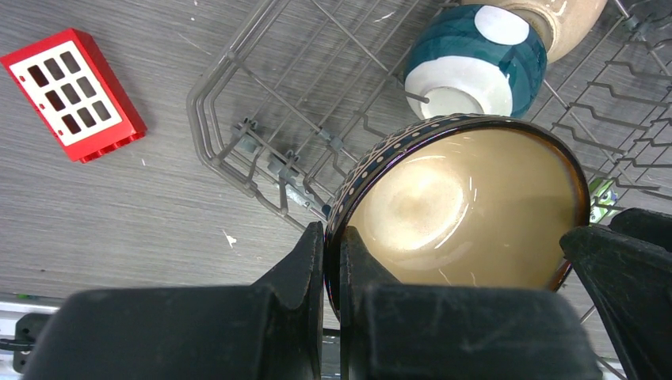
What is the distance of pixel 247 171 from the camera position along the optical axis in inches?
14.53

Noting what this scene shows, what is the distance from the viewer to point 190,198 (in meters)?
0.37

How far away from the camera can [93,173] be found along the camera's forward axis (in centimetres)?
34.3

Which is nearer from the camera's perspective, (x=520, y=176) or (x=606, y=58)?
(x=520, y=176)

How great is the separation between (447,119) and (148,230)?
35.3 centimetres

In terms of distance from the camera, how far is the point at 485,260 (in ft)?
0.57

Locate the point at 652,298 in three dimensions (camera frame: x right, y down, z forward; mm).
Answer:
(107, 36, 114)

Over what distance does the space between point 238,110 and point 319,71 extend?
0.306 ft

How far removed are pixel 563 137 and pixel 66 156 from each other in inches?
22.28

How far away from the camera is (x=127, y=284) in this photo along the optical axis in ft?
1.24

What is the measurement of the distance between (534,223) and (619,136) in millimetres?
415

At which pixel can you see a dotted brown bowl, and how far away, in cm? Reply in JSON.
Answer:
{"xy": [468, 214], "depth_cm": 17.8}

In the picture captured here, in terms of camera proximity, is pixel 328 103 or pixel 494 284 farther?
pixel 328 103

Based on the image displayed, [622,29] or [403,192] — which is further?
[622,29]

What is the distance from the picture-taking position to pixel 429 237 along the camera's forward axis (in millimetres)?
185

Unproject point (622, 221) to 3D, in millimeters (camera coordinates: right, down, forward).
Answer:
(132, 13, 156)

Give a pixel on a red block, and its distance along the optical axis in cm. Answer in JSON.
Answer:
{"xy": [74, 90], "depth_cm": 29.3}

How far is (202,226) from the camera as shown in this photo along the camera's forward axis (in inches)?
14.86

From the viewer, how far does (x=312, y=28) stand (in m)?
0.34
